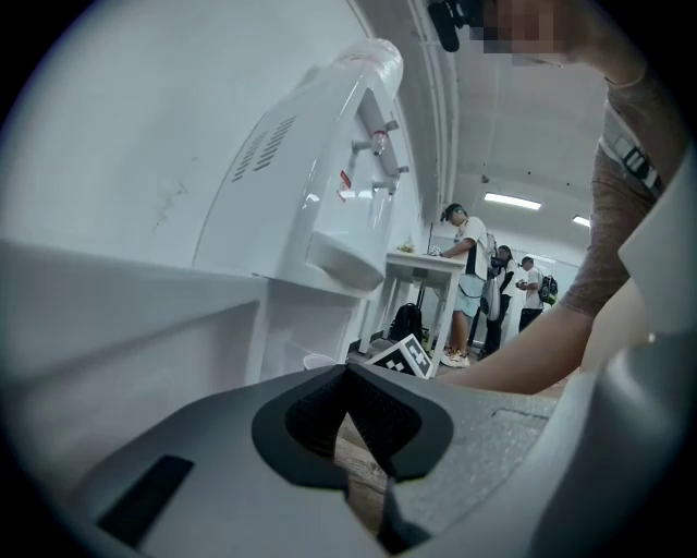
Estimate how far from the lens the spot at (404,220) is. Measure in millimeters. 1981 mm
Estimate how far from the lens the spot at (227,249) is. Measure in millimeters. 193 mm
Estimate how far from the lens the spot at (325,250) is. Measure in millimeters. 170 mm
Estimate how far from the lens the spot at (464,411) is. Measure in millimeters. 42 mm
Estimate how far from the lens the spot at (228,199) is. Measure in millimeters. 235 mm
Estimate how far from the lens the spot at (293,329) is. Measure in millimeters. 225 mm
